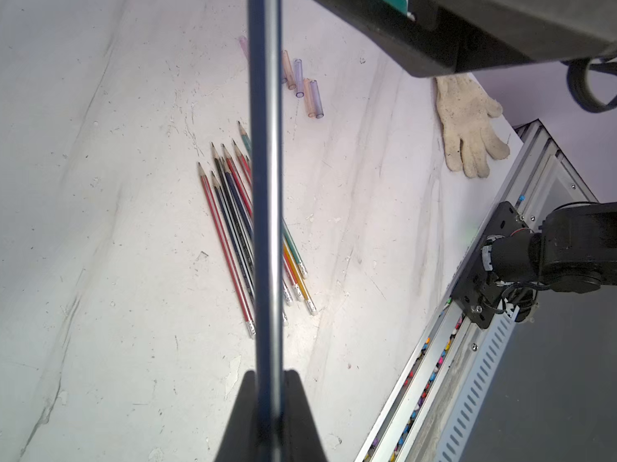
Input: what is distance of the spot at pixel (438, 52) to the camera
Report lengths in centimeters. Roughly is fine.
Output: About 13 cm.
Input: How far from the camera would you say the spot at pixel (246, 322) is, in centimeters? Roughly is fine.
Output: About 29 cm.
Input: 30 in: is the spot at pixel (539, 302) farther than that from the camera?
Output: Nope.
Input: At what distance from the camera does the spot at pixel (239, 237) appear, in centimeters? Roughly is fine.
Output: About 30 cm.
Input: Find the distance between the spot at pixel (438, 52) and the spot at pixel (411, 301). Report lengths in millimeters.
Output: About 321 mm.
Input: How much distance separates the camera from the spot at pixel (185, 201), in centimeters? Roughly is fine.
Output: About 28 cm.
